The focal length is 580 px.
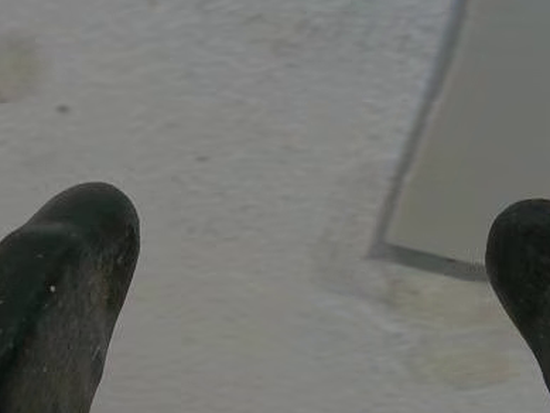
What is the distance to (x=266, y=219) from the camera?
0.694 feet

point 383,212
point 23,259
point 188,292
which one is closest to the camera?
point 23,259

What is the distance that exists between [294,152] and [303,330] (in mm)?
75

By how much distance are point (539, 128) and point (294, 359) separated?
0.421 ft

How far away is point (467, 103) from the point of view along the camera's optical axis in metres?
0.183

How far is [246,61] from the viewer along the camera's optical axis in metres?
0.188

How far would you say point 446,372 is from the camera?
230 millimetres

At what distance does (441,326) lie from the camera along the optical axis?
0.726ft

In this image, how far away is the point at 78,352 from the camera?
3.04 inches

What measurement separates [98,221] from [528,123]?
0.147 m

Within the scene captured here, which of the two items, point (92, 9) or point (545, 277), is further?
point (92, 9)

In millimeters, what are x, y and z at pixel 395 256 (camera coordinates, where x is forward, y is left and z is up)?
(211, -44, -18)

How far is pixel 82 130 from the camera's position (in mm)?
206

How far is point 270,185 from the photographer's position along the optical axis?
20.6 cm

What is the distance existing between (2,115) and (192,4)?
8.3 centimetres

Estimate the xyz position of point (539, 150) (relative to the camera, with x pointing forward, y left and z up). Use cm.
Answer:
(18.6, -8.7, 1.8)

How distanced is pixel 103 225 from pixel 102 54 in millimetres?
123

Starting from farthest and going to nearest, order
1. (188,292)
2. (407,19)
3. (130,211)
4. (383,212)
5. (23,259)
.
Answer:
(188,292)
(383,212)
(407,19)
(130,211)
(23,259)

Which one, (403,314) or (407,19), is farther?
(403,314)

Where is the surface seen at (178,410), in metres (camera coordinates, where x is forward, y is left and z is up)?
(0.257, 0.041, -0.088)

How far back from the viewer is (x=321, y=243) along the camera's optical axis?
0.213 metres

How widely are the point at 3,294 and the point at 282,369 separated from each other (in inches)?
7.32

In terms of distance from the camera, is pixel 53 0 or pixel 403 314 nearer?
pixel 53 0
